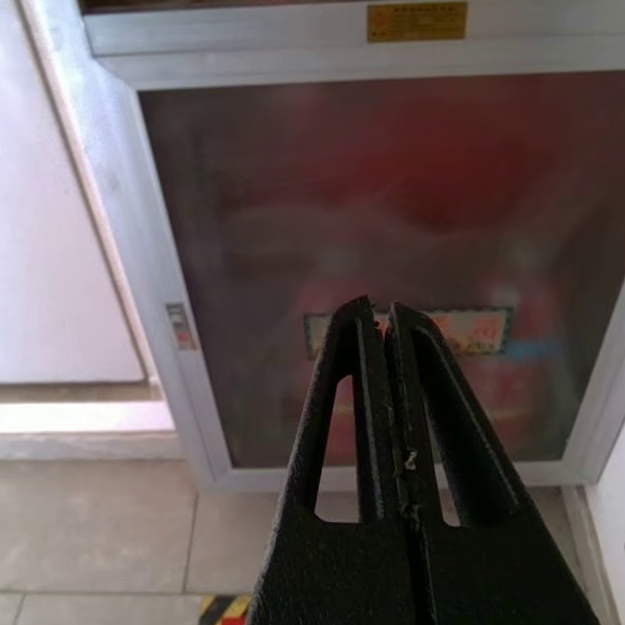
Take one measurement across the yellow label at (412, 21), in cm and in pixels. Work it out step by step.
Physical size ≈ 9.2 cm
Endpoints: (367, 23), (465, 19)
Size in the image = √((465 − 367)² + (23 − 19)²) = 98 px
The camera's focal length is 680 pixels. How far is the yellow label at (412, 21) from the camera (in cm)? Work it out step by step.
Depth = focal length × physical size ÷ size in the image = 680 × 9.2 ÷ 98 = 63.8 cm
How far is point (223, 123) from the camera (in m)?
0.717
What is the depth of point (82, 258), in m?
1.125
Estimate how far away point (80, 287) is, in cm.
116.6
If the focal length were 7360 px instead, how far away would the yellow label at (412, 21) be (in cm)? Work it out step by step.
Depth = focal length × physical size ÷ size in the image = 7360 × 9.2 ÷ 98 = 690.9 cm
